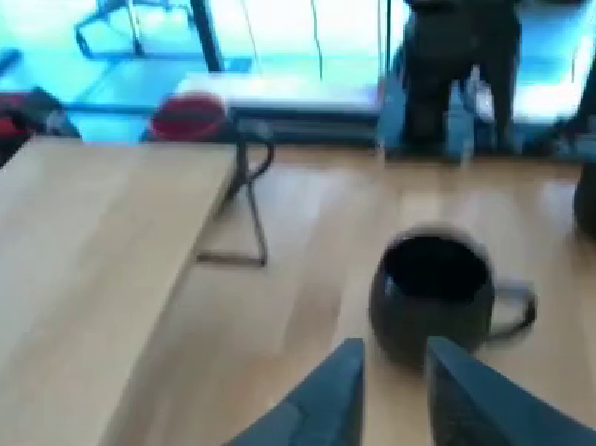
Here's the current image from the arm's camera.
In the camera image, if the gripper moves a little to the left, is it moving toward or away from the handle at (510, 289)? Away from
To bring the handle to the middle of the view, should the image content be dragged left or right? Left
